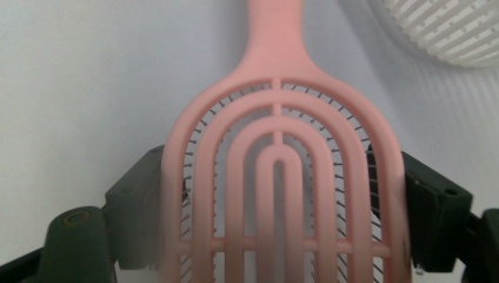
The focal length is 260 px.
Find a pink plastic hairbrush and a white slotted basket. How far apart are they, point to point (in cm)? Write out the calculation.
Pink plastic hairbrush: at (279, 114), depth ≈ 7.4 cm
White slotted basket: at (451, 26), depth ≈ 12.2 cm
Offset across the image ≈ 10.0 cm
Depth offset = 12.2 - 7.4 = 4.8 cm
Straight-line distance = √(offset across the image² + depth offset²) = √(10.0² + 4.8²) = 11.1 cm
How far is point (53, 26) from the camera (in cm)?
14.0
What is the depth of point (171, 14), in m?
0.14
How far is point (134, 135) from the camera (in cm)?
13.6
